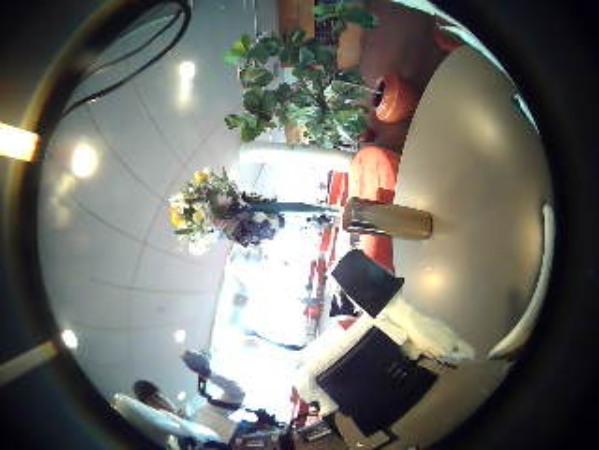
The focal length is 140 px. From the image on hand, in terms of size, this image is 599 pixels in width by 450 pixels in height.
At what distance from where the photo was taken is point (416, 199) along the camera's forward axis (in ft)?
1.334

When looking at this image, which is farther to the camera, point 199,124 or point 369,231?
point 199,124

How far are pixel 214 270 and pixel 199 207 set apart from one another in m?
2.885

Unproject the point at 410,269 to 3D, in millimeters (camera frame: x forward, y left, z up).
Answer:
(387, -402, -164)

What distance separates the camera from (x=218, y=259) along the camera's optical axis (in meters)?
2.713

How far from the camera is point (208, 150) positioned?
2120 millimetres

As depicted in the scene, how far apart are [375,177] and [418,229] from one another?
1469 mm

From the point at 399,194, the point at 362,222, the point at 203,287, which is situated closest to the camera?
the point at 362,222

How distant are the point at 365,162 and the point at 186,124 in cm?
280.4

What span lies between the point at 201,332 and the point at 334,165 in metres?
4.529

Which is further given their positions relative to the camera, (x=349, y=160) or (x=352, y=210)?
(x=349, y=160)

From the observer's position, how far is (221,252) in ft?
9.269

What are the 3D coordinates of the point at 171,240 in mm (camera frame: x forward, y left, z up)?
(1606, 1780, -276)

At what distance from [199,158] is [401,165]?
104.81 inches

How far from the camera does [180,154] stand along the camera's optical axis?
5.236 ft

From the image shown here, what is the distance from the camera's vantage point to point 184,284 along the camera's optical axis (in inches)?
72.07

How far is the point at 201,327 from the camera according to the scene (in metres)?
2.095

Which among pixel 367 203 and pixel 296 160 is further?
pixel 296 160

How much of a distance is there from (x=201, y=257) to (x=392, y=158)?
3225 mm

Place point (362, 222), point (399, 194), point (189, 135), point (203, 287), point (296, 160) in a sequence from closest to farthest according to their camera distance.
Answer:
1. point (362, 222)
2. point (399, 194)
3. point (189, 135)
4. point (203, 287)
5. point (296, 160)

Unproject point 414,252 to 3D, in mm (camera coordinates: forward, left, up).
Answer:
(386, -410, -104)

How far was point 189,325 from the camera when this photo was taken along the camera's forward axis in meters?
1.818

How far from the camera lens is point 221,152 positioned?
2452 mm
